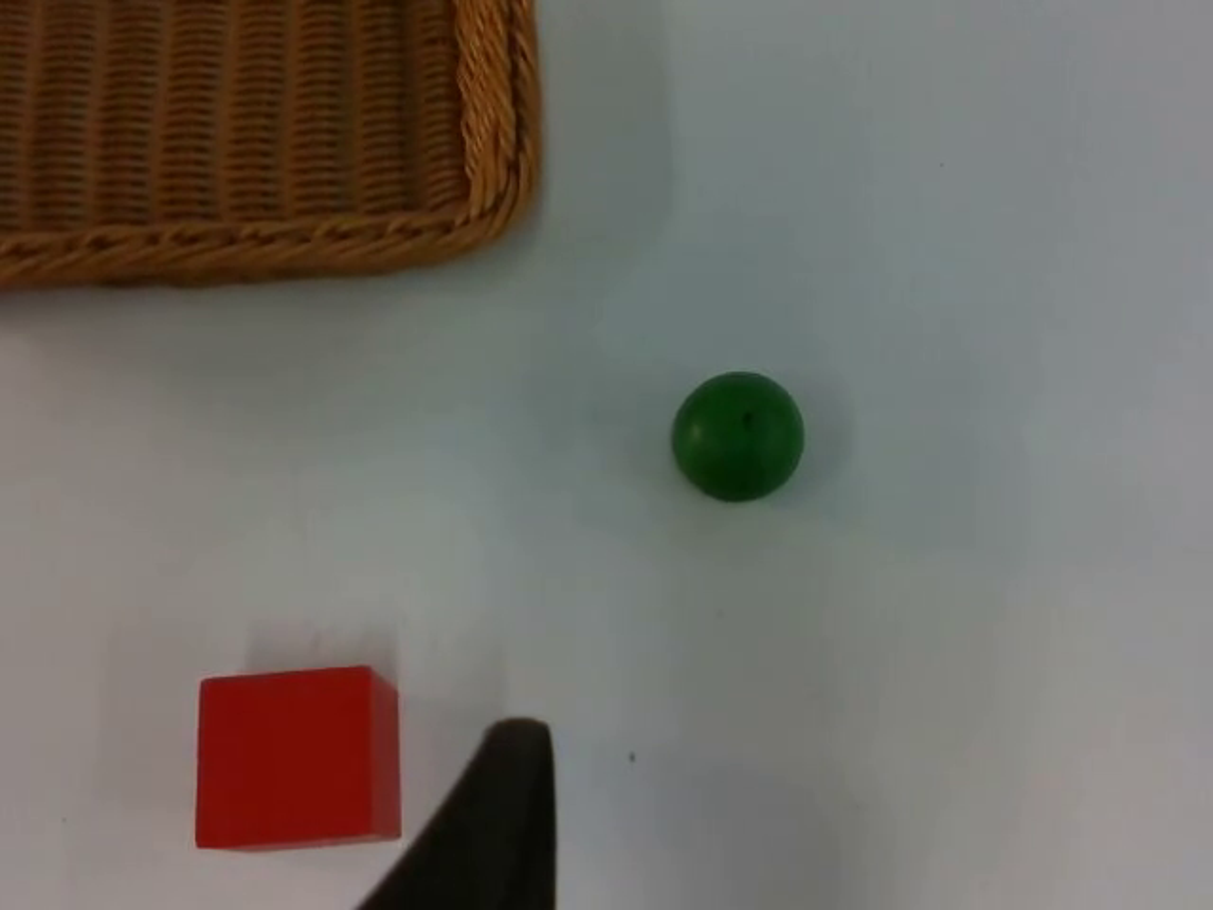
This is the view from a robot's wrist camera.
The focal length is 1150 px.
The green ball near (740, 436) is approximately 0.044m in width.
The estimated width of the red cube near (300, 755) is 0.060m.
